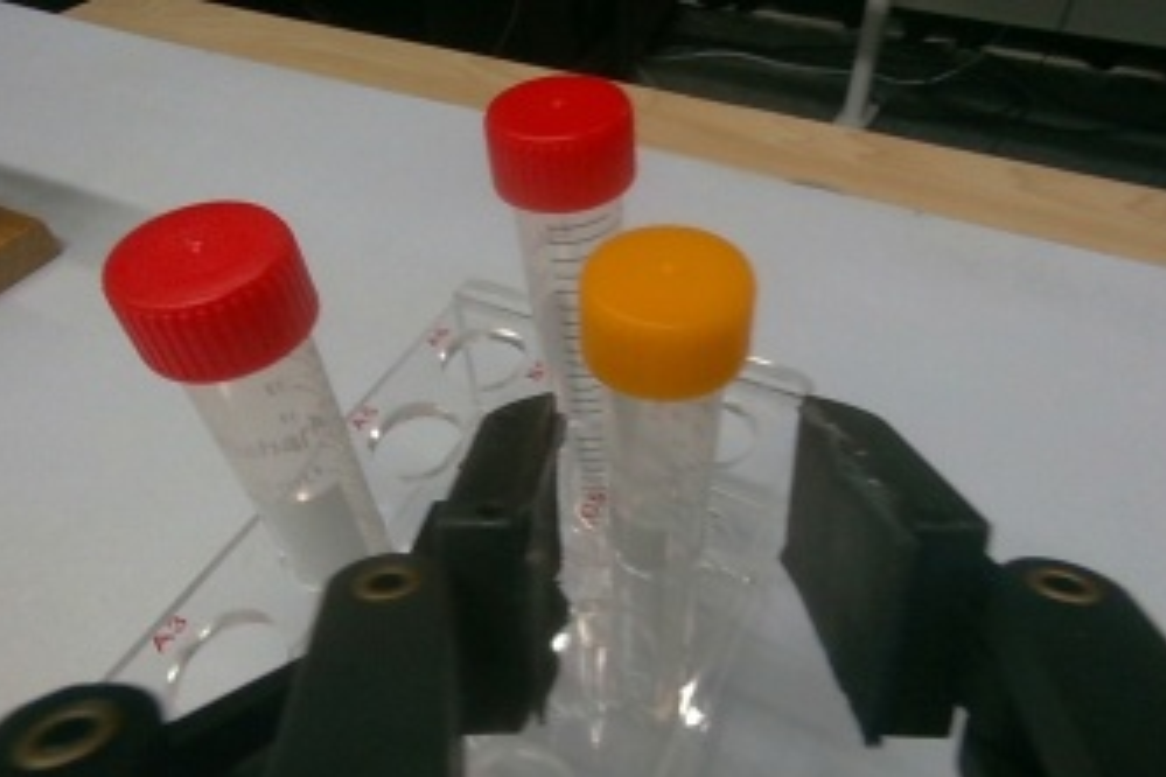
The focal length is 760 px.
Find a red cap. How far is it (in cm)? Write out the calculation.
Location: (208, 288)
Edges: (123, 327), (298, 257)
Size in pixels = √((298 - 123)² + (327 - 257)²) = 188 px
True size ≈ 1.9 cm
Distance from the camera = focal length × true size / size in pixels = 760 × 1.9 / 188 = 7.7 cm
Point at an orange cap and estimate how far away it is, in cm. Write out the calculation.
Location: (667, 274)
Edges: (583, 313), (751, 313)
Size in pixels = 751 - 583 = 168 px
True size ≈ 1.9 cm
Distance from the camera = focal length × true size / size in pixels = 760 × 1.9 / 168 = 8.6 cm
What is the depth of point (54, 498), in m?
0.220
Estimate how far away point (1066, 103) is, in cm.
159.8
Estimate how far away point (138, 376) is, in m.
0.255
